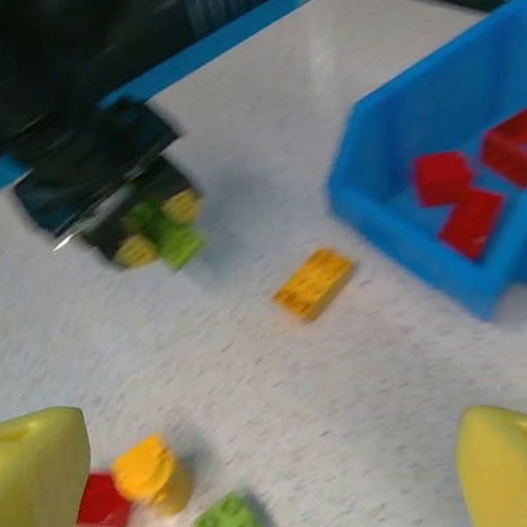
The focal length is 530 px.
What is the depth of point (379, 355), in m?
0.372
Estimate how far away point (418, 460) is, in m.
0.321
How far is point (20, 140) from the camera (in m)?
0.258
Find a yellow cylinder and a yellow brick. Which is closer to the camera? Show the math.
Yellow cylinder: pixel (153, 472), depth ≈ 29.9 cm
Yellow brick: pixel (313, 282), depth ≈ 40.1 cm
Depths: 29.9 < 40.1
Closer to the camera: yellow cylinder
